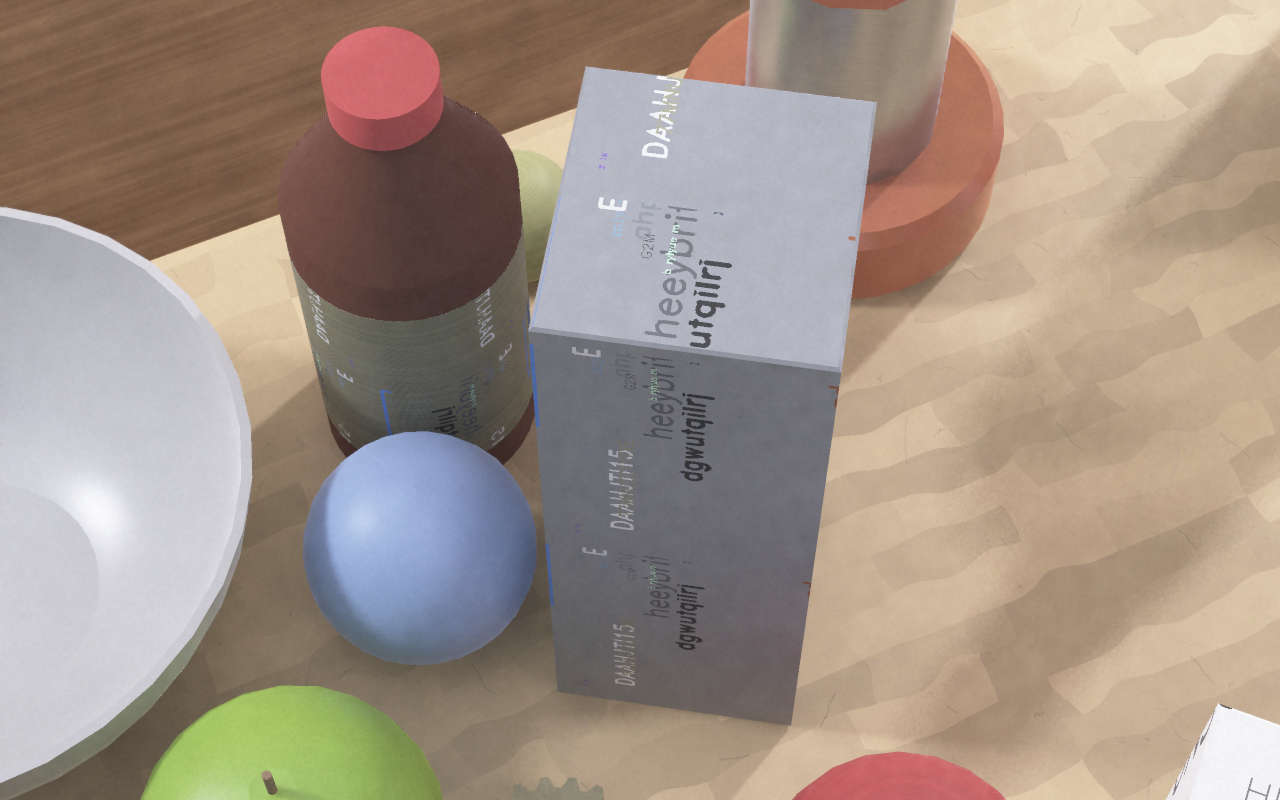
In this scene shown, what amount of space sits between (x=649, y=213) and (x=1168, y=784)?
25.3cm

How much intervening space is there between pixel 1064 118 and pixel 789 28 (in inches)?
5.91

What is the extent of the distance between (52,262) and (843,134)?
0.268m

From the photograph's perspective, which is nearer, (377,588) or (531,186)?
(377,588)

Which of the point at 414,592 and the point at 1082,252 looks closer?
the point at 414,592

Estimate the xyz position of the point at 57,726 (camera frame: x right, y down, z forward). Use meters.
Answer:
(-0.166, 0.093, 0.644)

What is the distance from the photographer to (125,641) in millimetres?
661

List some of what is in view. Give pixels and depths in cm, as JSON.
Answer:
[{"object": "bottle", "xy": [409, 253], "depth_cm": 59.5}]

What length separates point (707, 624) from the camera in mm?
606

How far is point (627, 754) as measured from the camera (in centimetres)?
65.1

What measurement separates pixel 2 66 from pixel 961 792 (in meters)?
0.715

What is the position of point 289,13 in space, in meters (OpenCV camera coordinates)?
(-0.181, -0.199, 1.168)

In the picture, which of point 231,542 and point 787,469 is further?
point 231,542

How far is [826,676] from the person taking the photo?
2.178 ft

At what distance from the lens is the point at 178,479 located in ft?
2.201

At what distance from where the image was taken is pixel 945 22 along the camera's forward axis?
665 millimetres

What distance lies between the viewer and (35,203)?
120.3 cm

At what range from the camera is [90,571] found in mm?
677
